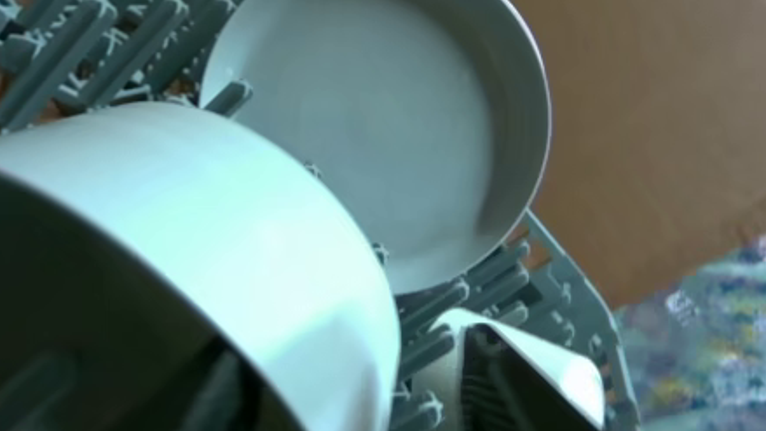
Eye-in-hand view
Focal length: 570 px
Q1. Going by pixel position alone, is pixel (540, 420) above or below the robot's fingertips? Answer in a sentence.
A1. Pixel (540, 420) appears below the robot's fingertips in the image.

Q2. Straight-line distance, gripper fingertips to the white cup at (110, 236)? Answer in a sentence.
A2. Right now, the white cup at (110, 236) is 1.7 in from the gripper tips.

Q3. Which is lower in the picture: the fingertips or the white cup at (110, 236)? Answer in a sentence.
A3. The fingertips are lower in the picture.

